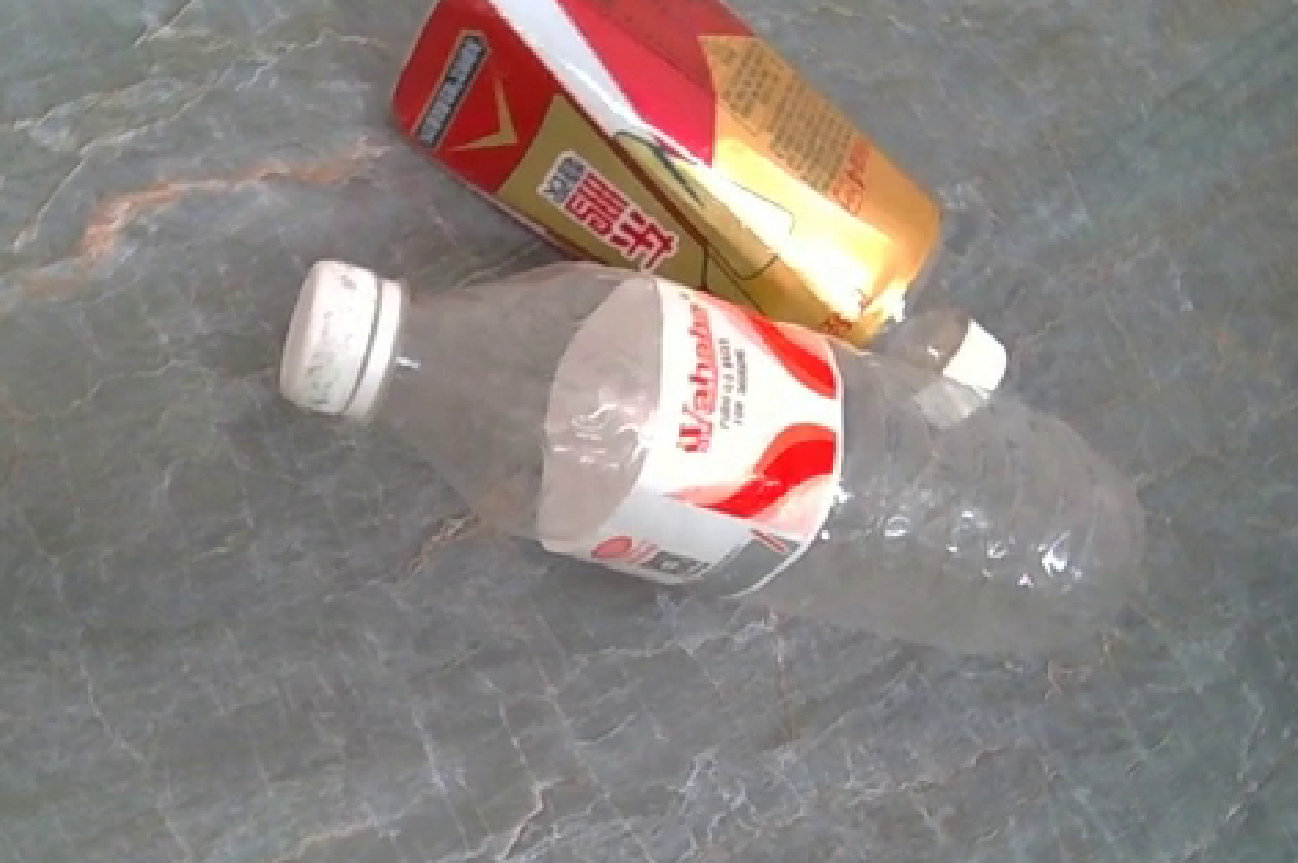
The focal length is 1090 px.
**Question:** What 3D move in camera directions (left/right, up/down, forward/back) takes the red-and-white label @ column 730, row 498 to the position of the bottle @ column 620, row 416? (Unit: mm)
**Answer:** 25 left; 17 up; 9 back

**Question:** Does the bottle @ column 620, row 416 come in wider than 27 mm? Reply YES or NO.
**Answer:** YES.

